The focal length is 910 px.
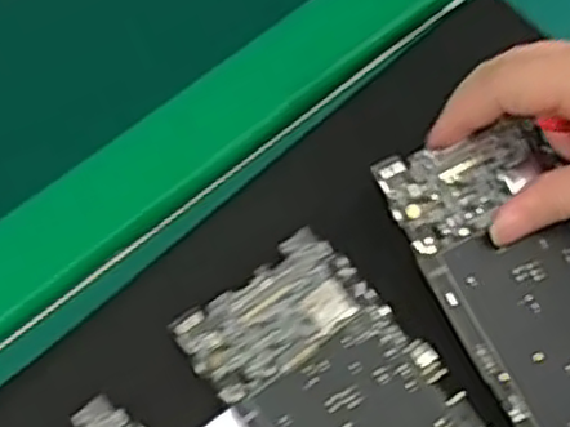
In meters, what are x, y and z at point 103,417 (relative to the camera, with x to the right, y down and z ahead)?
(-0.069, 0.078, 0.346)

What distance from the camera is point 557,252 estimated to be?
358 mm

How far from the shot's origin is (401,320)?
359 millimetres

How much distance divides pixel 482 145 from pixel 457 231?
38 millimetres

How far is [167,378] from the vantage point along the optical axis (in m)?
0.350

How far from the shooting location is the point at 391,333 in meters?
0.356

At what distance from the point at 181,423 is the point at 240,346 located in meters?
0.037

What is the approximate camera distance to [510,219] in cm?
34.9

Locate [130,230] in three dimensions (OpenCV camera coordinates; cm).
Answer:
(-6.7, 0.8, 40.3)

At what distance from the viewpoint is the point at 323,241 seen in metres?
0.371

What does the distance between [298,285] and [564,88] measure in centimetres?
12.6

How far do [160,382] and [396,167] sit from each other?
4.92 inches

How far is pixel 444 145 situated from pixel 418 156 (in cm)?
1.1

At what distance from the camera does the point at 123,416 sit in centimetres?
34.6

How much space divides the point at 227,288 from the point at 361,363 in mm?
61

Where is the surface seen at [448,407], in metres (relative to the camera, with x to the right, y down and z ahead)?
(0.063, 0.075, 0.345)

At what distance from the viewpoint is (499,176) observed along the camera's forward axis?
1.194 feet

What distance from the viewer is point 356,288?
364 millimetres
